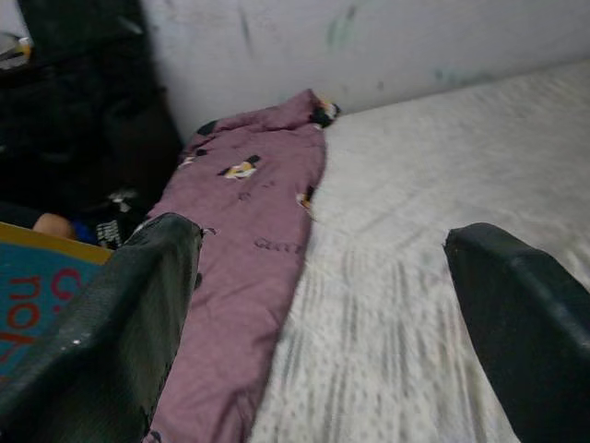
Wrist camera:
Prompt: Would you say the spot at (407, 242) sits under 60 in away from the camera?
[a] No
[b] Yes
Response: b

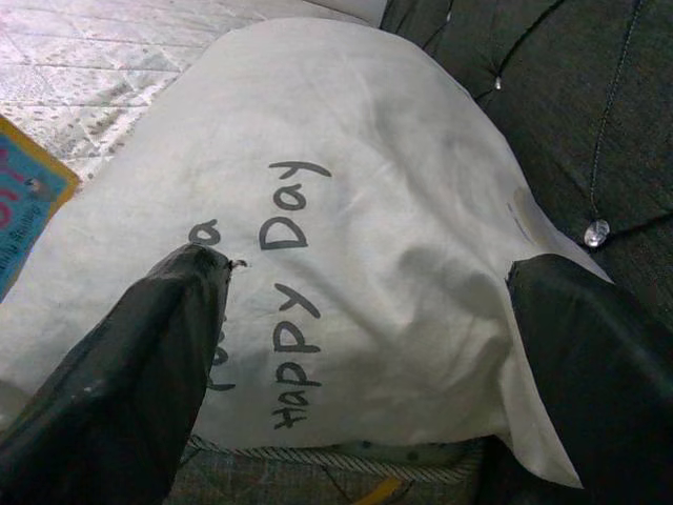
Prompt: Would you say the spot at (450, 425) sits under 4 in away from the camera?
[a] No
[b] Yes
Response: a

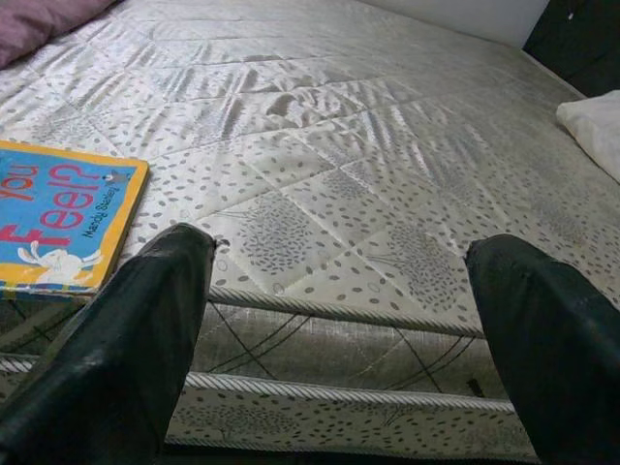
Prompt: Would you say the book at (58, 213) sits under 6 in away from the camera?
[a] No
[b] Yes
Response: a

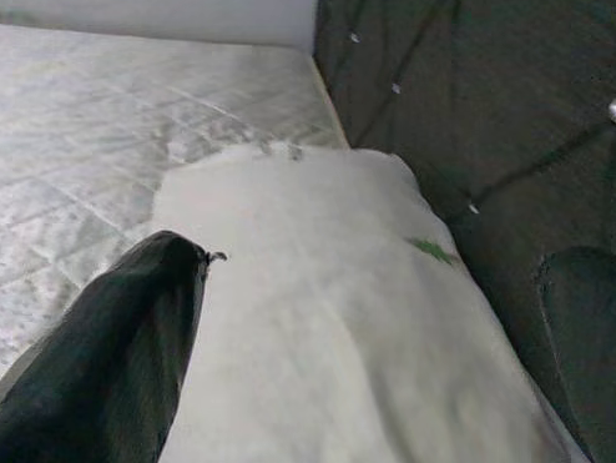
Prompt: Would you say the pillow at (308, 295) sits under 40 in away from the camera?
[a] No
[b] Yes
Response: b

